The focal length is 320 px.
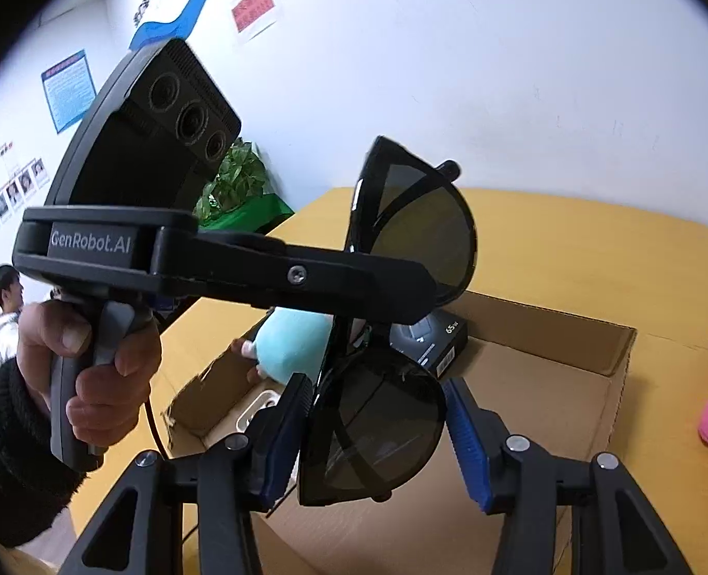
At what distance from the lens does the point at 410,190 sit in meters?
0.12

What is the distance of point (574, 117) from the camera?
0.49m

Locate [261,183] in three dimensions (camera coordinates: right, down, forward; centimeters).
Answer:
(-39.1, -43.5, 124.7)

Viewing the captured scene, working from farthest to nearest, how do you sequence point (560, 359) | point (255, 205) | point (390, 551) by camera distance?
point (255, 205)
point (560, 359)
point (390, 551)

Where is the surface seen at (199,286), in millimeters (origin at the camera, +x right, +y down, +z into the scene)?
(-41, -1, 78)

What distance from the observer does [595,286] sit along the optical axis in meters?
0.39

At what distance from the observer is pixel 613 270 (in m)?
0.40

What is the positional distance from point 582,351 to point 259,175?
126.3 cm

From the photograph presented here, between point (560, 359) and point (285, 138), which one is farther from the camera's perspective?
point (285, 138)

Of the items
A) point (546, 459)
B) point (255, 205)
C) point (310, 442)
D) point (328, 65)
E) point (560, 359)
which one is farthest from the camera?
point (255, 205)

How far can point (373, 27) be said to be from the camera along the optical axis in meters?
0.61

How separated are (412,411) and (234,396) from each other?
0.40 metres

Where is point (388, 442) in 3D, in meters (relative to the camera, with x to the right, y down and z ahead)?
(0.012, 0.057, 0.106)

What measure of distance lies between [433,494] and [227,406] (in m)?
0.32

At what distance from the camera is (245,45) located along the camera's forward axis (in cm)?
85.8

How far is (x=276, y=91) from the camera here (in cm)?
94.4

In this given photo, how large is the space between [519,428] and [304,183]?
3.691ft

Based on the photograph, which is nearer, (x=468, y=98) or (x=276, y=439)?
(x=276, y=439)

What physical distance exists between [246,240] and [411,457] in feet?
0.32

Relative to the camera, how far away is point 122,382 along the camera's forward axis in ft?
0.37

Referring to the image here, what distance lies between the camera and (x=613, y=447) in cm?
21.4

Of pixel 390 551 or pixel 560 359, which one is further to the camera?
pixel 560 359

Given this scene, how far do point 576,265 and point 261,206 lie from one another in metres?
1.20
